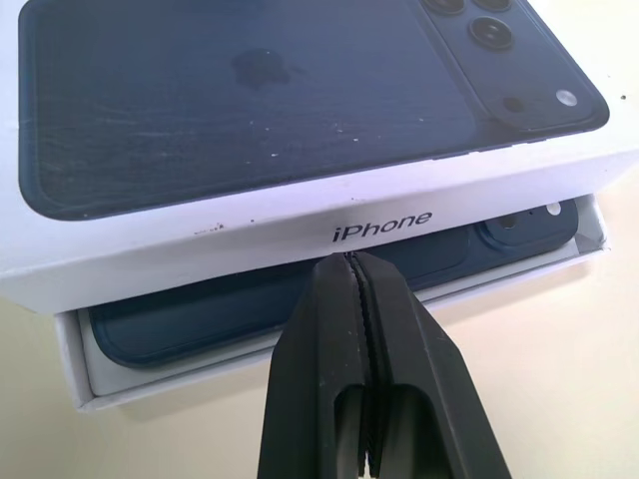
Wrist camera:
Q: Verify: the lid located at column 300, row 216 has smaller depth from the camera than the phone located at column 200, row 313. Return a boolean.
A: True
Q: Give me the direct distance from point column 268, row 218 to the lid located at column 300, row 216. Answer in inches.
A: 0.3 inches
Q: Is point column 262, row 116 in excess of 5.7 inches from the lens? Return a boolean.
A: False
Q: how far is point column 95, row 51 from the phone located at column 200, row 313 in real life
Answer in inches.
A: 2.8 inches
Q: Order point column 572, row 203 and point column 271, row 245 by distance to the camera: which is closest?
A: Point column 271, row 245
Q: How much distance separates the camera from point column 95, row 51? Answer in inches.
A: 3.8 inches
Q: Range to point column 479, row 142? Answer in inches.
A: 4.0 inches
